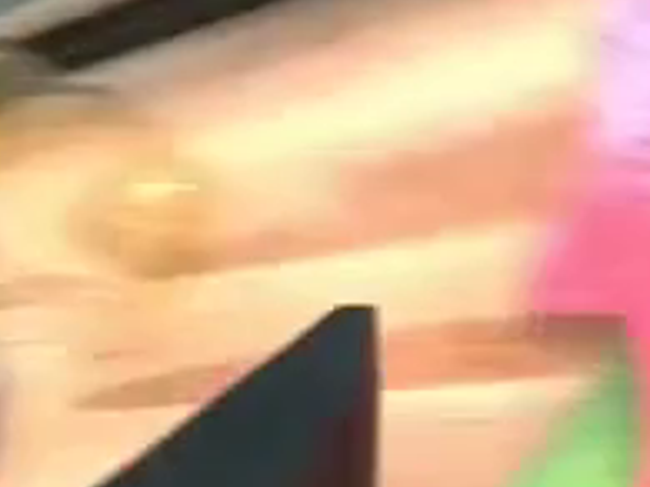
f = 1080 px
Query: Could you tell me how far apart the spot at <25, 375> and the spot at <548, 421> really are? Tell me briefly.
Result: They're about 0.23 metres apart.
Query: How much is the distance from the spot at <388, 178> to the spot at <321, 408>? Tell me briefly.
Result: About 0.26 metres, straight-line.
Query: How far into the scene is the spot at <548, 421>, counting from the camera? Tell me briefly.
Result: About 0.28 metres from the camera.
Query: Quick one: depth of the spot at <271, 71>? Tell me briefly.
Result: About 0.39 metres.
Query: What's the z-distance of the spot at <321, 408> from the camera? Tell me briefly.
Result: The camera is 0.08 metres from the spot at <321, 408>.
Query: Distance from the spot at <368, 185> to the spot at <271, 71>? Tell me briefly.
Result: Around 0.07 metres, point to point.
